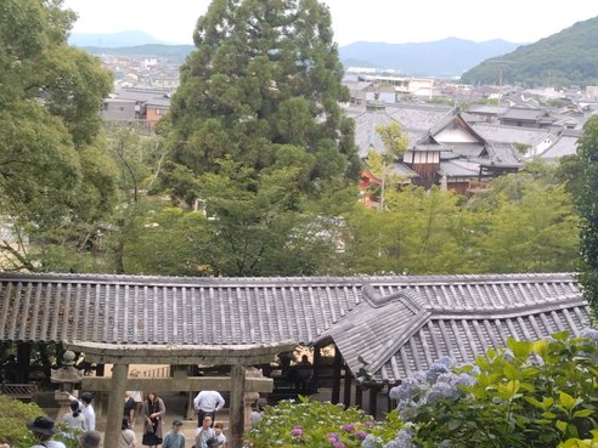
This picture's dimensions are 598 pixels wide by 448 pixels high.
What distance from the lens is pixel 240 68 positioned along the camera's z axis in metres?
27.2

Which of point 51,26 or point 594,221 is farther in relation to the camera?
point 51,26

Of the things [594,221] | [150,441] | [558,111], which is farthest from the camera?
[558,111]

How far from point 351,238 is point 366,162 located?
47.2 feet

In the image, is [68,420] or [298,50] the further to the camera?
[298,50]

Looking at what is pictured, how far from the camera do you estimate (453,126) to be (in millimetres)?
63138

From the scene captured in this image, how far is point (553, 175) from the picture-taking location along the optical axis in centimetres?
3152

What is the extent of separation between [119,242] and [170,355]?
9.84 meters

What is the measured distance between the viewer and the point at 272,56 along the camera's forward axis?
2755cm

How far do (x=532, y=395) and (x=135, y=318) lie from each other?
604 inches

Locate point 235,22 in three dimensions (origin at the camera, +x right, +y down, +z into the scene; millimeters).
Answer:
(-1646, -5223, 27704)

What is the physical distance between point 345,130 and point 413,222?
3.27 meters

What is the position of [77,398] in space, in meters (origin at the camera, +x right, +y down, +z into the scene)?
(-2.99, 2.36, 14.60)

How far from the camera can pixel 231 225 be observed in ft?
79.4

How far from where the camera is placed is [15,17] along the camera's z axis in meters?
18.2

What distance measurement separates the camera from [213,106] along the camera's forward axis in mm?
27071

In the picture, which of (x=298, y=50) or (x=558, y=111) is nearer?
(x=298, y=50)

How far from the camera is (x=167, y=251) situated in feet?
80.5

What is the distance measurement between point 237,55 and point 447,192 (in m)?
6.52

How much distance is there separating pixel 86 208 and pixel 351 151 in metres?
10.4

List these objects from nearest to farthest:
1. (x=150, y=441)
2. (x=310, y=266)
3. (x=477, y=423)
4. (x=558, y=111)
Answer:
(x=477, y=423) < (x=150, y=441) < (x=310, y=266) < (x=558, y=111)

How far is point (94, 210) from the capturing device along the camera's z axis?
19.9m

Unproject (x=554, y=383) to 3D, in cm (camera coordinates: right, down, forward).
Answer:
(110, 68, 461)
